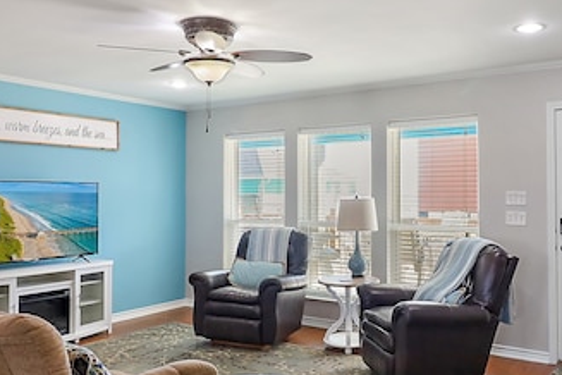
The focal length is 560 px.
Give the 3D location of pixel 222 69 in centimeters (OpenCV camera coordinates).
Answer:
(-34, -70, 357)

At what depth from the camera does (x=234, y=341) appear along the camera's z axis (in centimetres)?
500

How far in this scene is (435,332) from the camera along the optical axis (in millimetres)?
3641

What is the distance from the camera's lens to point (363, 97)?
18.4 feet

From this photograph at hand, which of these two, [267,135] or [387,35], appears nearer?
[387,35]

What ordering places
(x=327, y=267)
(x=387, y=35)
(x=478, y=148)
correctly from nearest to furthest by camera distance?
(x=387, y=35) < (x=478, y=148) < (x=327, y=267)

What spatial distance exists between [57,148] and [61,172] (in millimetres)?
236

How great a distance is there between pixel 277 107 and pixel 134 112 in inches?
64.0

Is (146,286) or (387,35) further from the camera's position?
(146,286)

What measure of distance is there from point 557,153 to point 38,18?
385 cm

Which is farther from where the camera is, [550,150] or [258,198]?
[258,198]

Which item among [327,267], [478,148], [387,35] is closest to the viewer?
[387,35]

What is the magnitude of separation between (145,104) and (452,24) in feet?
13.2

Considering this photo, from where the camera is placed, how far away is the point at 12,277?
195 inches

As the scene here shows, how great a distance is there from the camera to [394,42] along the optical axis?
406cm

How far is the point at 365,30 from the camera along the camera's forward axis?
12.5 ft

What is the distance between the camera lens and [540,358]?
173 inches

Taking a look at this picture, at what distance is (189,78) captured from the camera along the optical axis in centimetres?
536

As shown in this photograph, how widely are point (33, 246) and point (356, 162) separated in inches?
124

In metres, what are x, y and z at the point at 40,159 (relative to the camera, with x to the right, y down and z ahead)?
(-2.30, -0.25, 5.70)

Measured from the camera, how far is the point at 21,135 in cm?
555

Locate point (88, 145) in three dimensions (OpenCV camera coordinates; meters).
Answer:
(-1.97, -0.41, 6.11)

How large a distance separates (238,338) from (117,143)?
8.78 ft
